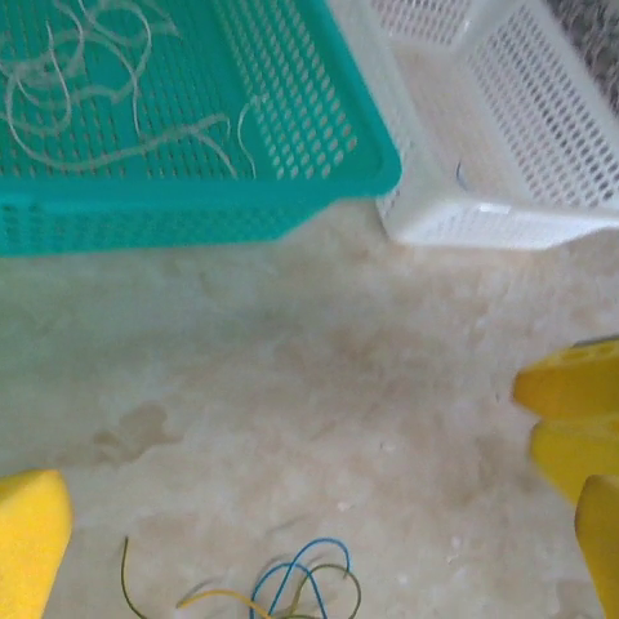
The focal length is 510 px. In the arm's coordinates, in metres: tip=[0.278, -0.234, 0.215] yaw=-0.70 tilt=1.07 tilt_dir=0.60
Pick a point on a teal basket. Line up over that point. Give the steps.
Teal basket: pixel (268, 63)
Going straight down, the gripper lands at: (145, 575)
Gap right in the image ~ 0.019 m
Gap up in the image ~ 0.347 m
Image right, in the arm's axes = (cos(yaw), sin(yaw)) = (cos(-0.70), sin(-0.70)) = (0.765, -0.644)
Image up, in the arm's axes = (-sin(yaw), cos(yaw)) = (0.644, 0.765)
Move = gap right * image right + gap up * image up = 0.019 * (0.765, -0.644) + 0.347 * (0.644, 0.765) = (0.238, 0.253) m
Target = tip + move = (0.278, -0.234) + (0.238, 0.253) = (0.516, 0.019) m
Distance to move = sqrt(0.238**2 + 0.253**2) = 0.347 m
Lined up before the move (within 0.02 m)? 0.347 >= 0.02, so no
